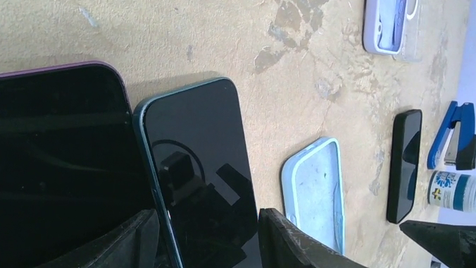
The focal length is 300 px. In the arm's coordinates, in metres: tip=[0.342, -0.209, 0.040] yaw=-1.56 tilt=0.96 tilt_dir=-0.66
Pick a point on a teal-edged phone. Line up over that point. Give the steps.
Teal-edged phone: at (204, 196)
Spot straight below the gripper: (182, 204)
Offset right in the picture ≈ 0.015 m
Offset up in the picture ≈ 0.003 m
Picture right, in the arm's axes = (cos(yaw), sin(yaw)) = (cos(-1.56), sin(-1.56)) = (0.011, -1.000)
Picture up, in the arm's axes = (-sin(yaw), cos(yaw)) = (1.000, 0.011)
Move = offset right * picture right + offset up * picture up = 0.015 * (0.011, -1.000) + 0.003 * (1.000, 0.011) = (0.003, -0.015) m
Goal = tip + move = (0.342, -0.209) + (0.003, -0.015) = (0.345, -0.224) m
Distance to move = sqrt(0.003^2 + (-0.015)^2) = 0.015 m
Lined up already (within 0.02 m)? 0.015 < 0.02, so yes
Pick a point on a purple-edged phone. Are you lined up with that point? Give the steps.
Purple-edged phone: at (28, 168)
Spot straight below the gripper: (182, 204)
Offset right in the picture ≈ -0.071 m
Offset up in the picture ≈ 0.027 m
Picture right, in the arm's axes = (cos(yaw), sin(yaw)) = (cos(-1.56), sin(-1.56)) = (0.011, -1.000)
Picture up, in the arm's axes = (-sin(yaw), cos(yaw)) = (1.000, 0.011)
Move = offset right * picture right + offset up * picture up = -0.071 * (0.011, -1.000) + 0.027 * (1.000, 0.011) = (0.026, 0.071) m
Goal = tip + move = (0.342, -0.209) + (0.026, 0.071) = (0.368, -0.138) m
Distance to move = sqrt(0.026^2 + 0.071^2) = 0.076 m
Lined up (within 0.02 m)? 0.076 >= 0.02, so no
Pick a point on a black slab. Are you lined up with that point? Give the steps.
Black slab: at (405, 164)
Spot straight below the gripper: (182, 204)
Offset right in the picture ≈ 0.342 m
Offset up in the picture ≈ -0.007 m, after correcting for the viewing angle (in raw pixels, the point is above the landing spot)
Picture right, in the arm's axes = (cos(yaw), sin(yaw)) = (cos(-1.56), sin(-1.56)) = (0.011, -1.000)
Picture up, in the arm's axes = (-sin(yaw), cos(yaw)) = (1.000, 0.011)
Move = offset right * picture right + offset up * picture up = 0.342 * (0.011, -1.000) + (-0.007) * (1.000, 0.011) = (-0.003, -0.342) m
Goal = tip + move = (0.342, -0.209) + (-0.003, -0.342) = (0.339, -0.551) m
Distance to move = sqrt((-0.003)^2 + (-0.342)^2) = 0.342 m
Lined up (within 0.02 m)? 0.342 >= 0.02, so no
